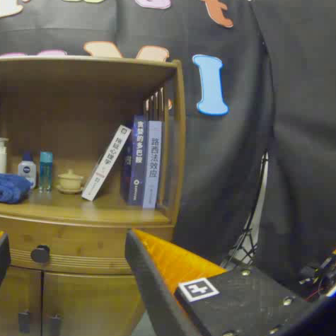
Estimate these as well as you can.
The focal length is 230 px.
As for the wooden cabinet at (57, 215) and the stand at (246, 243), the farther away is the stand.
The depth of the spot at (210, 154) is 97.6cm.
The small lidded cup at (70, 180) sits 63.6cm from the camera.
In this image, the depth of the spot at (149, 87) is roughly 63.0cm.
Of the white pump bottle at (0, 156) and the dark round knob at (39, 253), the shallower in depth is the dark round knob.
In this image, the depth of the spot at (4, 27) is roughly 63.7cm.
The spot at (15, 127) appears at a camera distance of 66.1cm.
